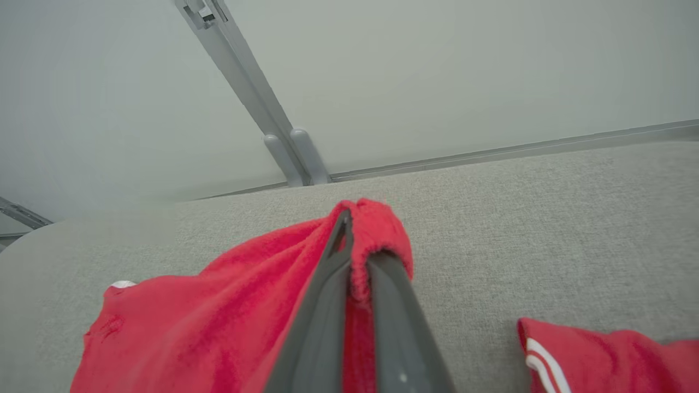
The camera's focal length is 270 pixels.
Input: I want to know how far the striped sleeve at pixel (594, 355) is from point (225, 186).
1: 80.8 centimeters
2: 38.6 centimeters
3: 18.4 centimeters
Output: 1
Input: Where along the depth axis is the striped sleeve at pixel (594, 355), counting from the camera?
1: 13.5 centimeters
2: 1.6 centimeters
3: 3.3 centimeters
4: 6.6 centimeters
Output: 1
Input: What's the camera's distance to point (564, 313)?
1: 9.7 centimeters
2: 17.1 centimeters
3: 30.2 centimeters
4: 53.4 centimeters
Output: 2
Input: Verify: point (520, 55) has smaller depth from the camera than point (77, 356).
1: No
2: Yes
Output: 1
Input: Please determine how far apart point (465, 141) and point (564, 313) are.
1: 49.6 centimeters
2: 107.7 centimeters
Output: 1
